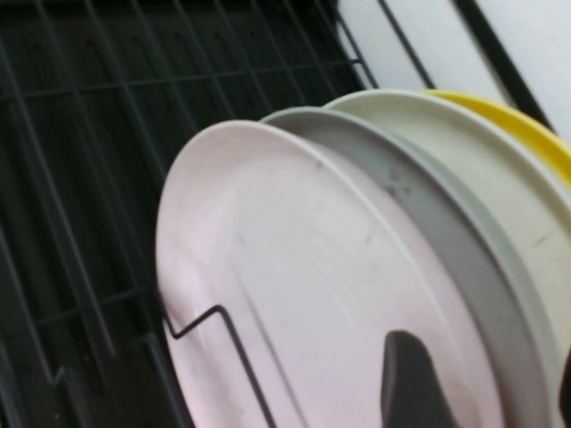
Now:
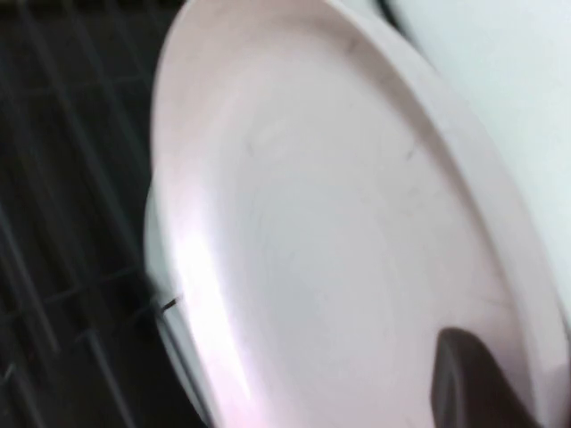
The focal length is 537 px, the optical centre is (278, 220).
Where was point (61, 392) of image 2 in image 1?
[114, 400]
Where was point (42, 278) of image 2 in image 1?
[100, 277]
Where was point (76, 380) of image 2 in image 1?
[131, 387]
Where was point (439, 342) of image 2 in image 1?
on the gripper
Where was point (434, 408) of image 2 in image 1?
on the gripper
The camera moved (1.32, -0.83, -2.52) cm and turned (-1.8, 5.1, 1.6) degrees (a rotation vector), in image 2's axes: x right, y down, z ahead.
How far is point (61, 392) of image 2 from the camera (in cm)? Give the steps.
Match in image 1: (114, 400)
Lens distortion: small
Corrected for the turn = (114, 400) rotated by (1.8, -5.1, -1.6) degrees = (67, 392)
Parallax in x = 67 − 61 = 6 px, too small to triangulate
Depth ≈ 30.6 cm
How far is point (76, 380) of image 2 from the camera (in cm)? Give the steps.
Match in image 1: (131, 387)
Lens distortion: small
Corrected for the turn = (131, 387) rotated by (1.8, -5.1, -1.6) degrees = (85, 378)
Parallax in x = 85 − 76 = 9 px, too small to triangulate
Depth ≈ 31.1 cm
